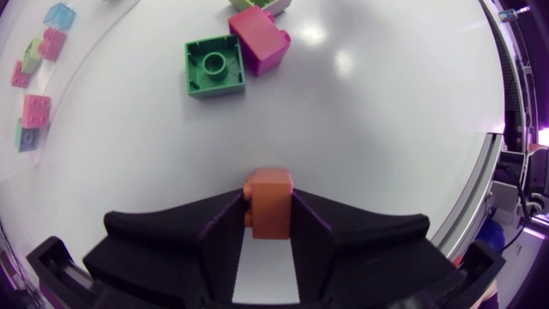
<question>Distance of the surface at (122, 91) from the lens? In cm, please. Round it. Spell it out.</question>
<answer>Eleven centimetres</answer>
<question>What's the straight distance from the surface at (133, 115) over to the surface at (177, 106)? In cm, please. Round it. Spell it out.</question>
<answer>Four centimetres</answer>
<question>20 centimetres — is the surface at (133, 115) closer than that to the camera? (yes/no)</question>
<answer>Yes</answer>
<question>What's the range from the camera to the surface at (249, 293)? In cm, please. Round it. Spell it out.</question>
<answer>Thirteen centimetres</answer>
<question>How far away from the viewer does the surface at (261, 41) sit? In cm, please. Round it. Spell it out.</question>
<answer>Nine centimetres</answer>
